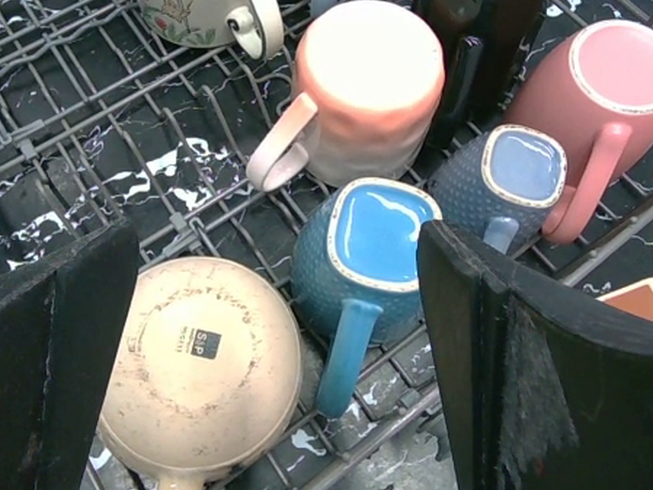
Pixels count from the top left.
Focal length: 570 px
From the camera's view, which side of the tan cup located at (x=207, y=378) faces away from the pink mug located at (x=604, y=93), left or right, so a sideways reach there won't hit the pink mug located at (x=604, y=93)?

Left.

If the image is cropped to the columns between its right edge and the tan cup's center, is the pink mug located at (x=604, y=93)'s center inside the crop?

Yes.

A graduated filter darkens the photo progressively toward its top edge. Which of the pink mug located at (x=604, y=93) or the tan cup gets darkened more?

The pink mug.

